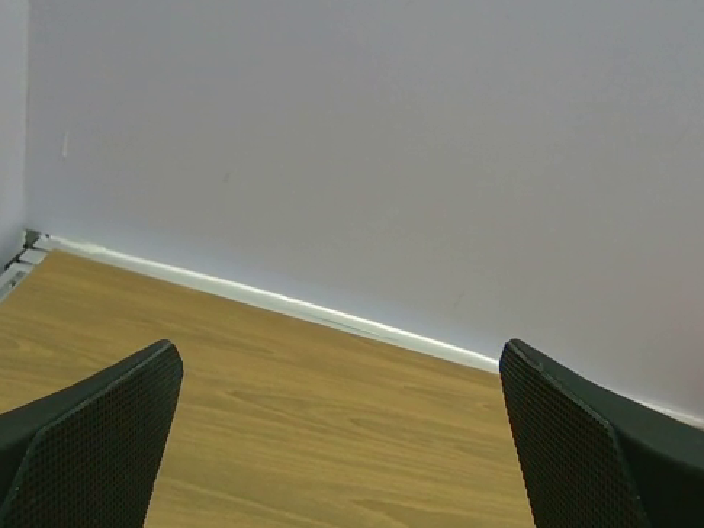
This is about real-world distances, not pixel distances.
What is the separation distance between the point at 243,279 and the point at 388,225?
0.190 m

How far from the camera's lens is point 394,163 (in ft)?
2.017

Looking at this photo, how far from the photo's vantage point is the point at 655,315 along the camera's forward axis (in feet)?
2.288

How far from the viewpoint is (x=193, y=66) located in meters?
0.573

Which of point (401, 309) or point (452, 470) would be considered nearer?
point (452, 470)

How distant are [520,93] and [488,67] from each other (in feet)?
0.140

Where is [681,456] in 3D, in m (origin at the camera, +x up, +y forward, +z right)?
(-0.025, 0.072, 0.043)

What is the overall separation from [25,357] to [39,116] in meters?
0.263

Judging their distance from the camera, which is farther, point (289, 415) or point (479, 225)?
point (479, 225)

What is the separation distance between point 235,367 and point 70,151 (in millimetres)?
300

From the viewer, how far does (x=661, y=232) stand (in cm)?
64.2

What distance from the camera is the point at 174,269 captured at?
2.229 feet

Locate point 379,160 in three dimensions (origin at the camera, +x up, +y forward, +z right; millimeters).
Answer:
(111, 614, 30)

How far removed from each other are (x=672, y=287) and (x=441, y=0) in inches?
17.11

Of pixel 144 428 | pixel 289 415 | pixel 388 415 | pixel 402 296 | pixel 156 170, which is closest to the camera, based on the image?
pixel 144 428

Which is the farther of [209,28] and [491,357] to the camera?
[491,357]

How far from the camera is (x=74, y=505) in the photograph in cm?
9.6

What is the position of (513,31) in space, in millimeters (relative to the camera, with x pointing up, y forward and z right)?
(222, 544, 154)

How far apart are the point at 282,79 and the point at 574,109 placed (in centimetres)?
29.7

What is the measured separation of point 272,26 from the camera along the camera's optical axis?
1.808 feet

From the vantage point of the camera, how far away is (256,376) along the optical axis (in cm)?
56.8

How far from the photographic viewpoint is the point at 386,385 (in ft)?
2.034

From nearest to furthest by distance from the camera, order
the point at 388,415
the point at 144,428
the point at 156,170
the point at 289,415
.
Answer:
the point at 144,428 → the point at 289,415 → the point at 388,415 → the point at 156,170
